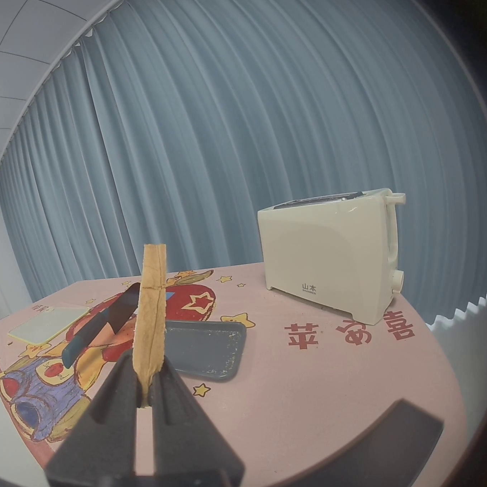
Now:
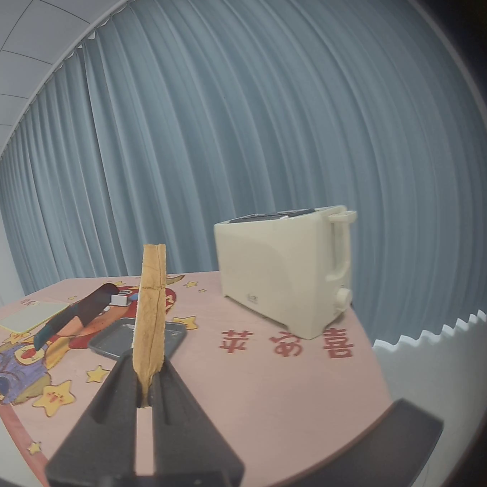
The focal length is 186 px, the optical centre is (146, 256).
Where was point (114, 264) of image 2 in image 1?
[125, 264]
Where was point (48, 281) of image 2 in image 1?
[55, 285]
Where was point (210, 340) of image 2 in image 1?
[276, 337]
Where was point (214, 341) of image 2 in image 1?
[281, 338]
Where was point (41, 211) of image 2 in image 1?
[45, 214]
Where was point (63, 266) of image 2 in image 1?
[71, 269]
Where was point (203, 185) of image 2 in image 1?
[217, 177]
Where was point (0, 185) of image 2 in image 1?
[1, 191]
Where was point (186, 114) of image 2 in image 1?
[195, 105]
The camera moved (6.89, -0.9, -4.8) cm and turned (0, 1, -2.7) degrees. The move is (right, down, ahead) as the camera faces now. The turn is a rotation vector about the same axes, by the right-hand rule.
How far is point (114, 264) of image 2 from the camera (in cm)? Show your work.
Same point in image 1: (125, 264)
Lens distortion: small
Without the rotation = (125, 264) rotated by (0, -1, 2.7) degrees = (121, 263)
Disparity in x = 121 − 114 = 7 px, too small to triangulate
Depth by eye ≈ 152.9 cm
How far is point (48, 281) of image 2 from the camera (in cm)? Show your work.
Same point in image 1: (55, 285)
Lens distortion: too large to triangulate
Depth by eye ≈ 247.5 cm
